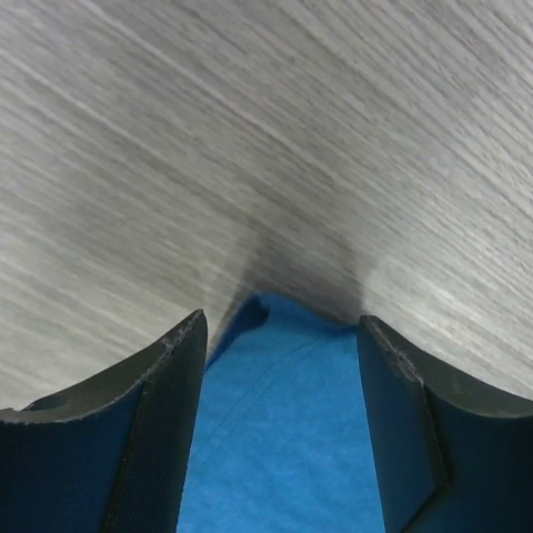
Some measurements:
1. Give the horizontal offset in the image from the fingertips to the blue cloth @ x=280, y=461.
Something like 0.4 centimeters left.
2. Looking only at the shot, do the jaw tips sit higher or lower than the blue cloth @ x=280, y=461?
The jaw tips are higher in the shot.
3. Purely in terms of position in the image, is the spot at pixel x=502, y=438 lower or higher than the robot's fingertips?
The spot at pixel x=502, y=438 is lower in the image.
